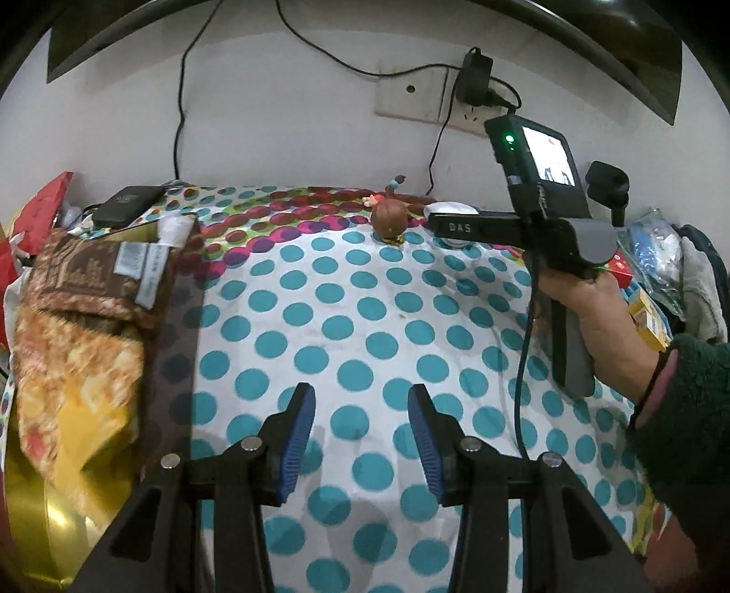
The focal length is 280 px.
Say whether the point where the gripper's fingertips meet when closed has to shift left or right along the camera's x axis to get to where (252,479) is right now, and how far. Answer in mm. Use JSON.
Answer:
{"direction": "left", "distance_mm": 30}

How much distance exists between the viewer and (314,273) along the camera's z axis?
25.3 centimetres

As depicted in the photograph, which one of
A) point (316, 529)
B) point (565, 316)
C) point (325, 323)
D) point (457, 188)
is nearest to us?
point (316, 529)

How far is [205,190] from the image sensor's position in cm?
35.4

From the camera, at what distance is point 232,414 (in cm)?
16.0

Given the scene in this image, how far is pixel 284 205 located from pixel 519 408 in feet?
1.126

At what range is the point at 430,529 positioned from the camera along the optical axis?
0.123 meters

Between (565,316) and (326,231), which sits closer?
(565,316)

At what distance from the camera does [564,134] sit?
28.0 cm

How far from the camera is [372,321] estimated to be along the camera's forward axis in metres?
0.223

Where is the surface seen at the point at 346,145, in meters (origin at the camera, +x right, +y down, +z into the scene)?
(-0.019, -0.234, 0.338)

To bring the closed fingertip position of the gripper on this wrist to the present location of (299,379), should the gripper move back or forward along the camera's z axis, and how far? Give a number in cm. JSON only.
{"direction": "forward", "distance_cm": 5.3}

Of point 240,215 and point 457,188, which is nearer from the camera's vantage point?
point 240,215

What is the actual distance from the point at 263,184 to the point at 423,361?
13.83 inches

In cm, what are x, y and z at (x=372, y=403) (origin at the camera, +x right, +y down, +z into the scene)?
(0.8, 5.8, 17.7)

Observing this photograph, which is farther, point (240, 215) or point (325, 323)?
point (240, 215)

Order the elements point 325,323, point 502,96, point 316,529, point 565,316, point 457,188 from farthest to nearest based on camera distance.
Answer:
point 457,188 > point 502,96 > point 325,323 > point 565,316 > point 316,529

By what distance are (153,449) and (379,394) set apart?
0.464 feet

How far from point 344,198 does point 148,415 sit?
0.343 meters

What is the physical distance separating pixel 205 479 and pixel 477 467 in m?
0.078

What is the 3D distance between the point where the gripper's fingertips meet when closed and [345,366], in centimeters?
6.3

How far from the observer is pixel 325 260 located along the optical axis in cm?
26.8

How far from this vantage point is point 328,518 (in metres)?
0.125

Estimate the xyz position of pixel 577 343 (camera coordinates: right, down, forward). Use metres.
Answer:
(0.149, 0.020, 0.149)

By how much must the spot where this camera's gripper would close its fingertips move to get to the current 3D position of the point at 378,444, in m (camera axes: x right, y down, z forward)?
(0.012, 0.045, 0.028)

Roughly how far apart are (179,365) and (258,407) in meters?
0.059

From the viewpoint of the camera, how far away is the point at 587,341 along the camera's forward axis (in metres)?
0.141
